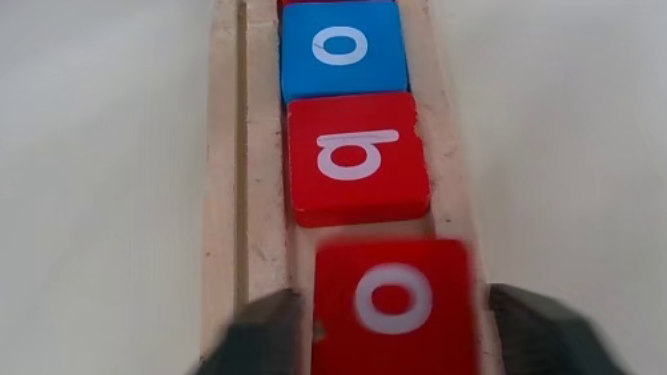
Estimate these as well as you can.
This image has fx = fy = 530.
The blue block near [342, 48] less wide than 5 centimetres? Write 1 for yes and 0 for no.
1
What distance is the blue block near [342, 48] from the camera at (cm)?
12 centimetres.
